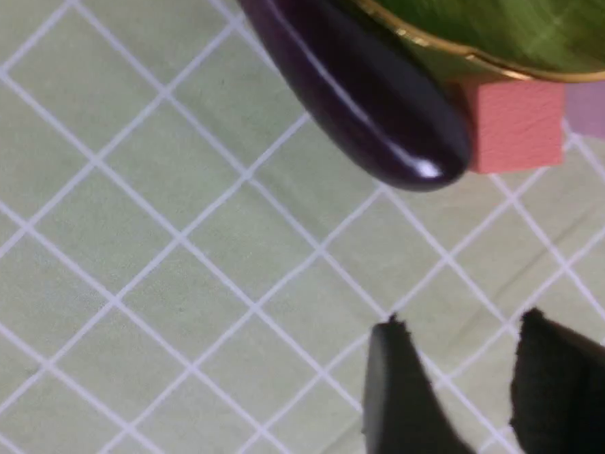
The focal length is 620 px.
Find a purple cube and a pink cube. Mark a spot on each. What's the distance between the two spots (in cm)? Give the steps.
Purple cube: at (603, 113), depth ≈ 25.4 cm
Pink cube: at (515, 134), depth ≈ 24.0 cm
Gap in the image plane ≈ 4.5 cm
Depth gap = 25.4 - 24.0 = 1.4 cm
Total distance = √(gap in the image plane² + depth gap²) = √(4.5² + 1.4²) = 4.7 cm
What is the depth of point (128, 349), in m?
0.273
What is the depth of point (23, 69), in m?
0.237
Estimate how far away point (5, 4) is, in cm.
23.0
